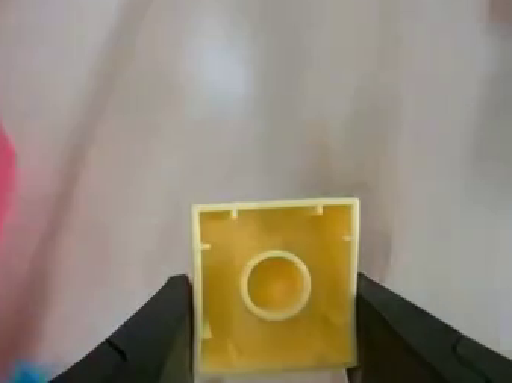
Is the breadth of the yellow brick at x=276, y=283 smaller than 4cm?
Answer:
yes
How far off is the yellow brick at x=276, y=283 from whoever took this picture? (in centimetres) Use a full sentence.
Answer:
The camera is separated from the yellow brick at x=276, y=283 by 9.2cm.
